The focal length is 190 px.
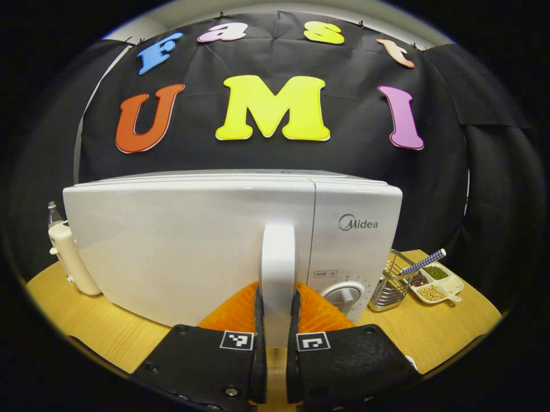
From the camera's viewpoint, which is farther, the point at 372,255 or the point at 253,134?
the point at 253,134

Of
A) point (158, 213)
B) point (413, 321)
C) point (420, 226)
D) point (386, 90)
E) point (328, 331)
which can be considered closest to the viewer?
point (328, 331)

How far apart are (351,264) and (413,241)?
2.192 feet

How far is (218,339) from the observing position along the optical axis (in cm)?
6.0

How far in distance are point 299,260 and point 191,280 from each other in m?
0.10

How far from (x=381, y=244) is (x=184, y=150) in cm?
57.2

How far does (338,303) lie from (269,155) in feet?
1.54

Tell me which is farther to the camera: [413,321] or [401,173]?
[401,173]

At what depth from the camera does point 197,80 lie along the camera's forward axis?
463 millimetres

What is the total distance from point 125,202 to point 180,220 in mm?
64

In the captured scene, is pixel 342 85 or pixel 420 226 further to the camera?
pixel 420 226

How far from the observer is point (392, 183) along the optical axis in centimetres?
53.0

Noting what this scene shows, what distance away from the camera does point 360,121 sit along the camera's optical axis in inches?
19.52

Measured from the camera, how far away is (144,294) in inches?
5.69

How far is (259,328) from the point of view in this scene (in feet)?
0.26

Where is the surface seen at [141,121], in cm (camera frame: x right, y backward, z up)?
(-49.5, -46.8, 35.6)

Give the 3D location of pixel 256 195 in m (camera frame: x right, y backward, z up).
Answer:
(-0.012, -0.123, 0.008)

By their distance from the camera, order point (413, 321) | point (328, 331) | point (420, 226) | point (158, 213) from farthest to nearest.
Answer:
point (420, 226) → point (413, 321) → point (158, 213) → point (328, 331)

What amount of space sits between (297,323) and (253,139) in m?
0.53

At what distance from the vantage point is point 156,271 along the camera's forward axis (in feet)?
0.45

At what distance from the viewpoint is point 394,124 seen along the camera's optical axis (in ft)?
1.58

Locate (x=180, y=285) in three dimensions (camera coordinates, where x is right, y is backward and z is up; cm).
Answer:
(-8.8, -13.8, -8.3)

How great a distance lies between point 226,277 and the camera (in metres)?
0.14
